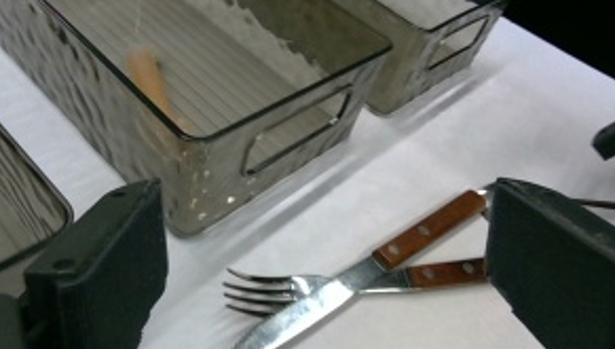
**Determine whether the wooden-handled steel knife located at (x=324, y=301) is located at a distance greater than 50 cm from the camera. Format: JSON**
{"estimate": false}

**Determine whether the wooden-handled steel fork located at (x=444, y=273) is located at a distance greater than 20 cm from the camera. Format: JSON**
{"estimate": true}

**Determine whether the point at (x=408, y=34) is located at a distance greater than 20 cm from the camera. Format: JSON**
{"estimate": true}

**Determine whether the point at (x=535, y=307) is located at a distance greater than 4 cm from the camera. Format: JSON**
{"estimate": true}

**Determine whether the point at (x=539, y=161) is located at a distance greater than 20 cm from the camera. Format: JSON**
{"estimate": true}

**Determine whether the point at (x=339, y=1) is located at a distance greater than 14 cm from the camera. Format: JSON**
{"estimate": true}

